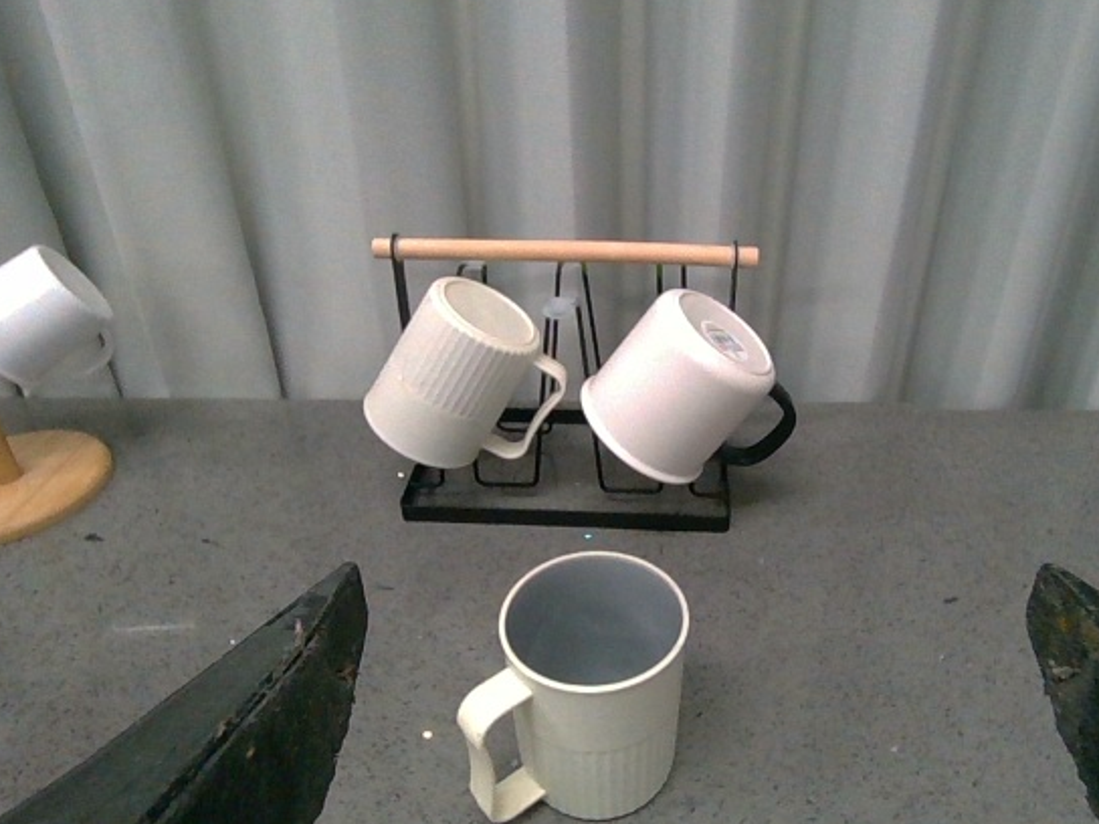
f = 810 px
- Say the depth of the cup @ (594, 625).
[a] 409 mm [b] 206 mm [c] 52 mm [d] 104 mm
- [a] 409 mm
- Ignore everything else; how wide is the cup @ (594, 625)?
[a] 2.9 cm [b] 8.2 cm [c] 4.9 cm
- [b] 8.2 cm
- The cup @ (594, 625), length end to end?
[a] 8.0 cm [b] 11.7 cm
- [b] 11.7 cm
